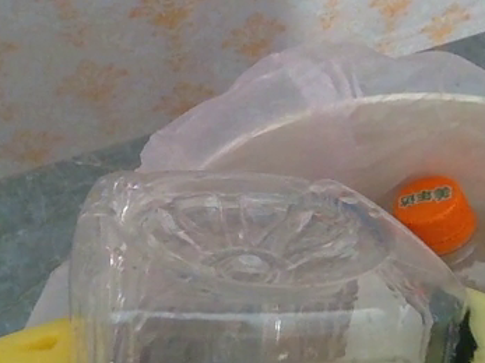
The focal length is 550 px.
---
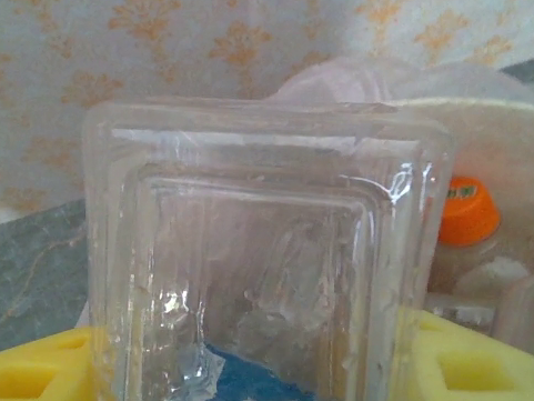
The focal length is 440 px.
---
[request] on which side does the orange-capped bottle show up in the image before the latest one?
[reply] right
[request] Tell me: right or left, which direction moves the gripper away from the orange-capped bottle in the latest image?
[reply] left
